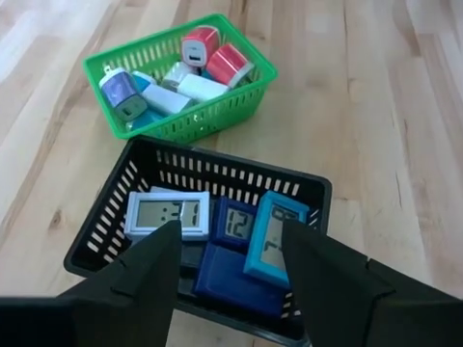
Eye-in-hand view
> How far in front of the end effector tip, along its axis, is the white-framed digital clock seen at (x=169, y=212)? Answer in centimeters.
11.7 centimeters
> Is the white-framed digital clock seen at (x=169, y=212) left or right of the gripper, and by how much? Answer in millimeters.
left by 38 millimeters
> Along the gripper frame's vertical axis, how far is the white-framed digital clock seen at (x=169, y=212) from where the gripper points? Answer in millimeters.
down by 51 millimeters
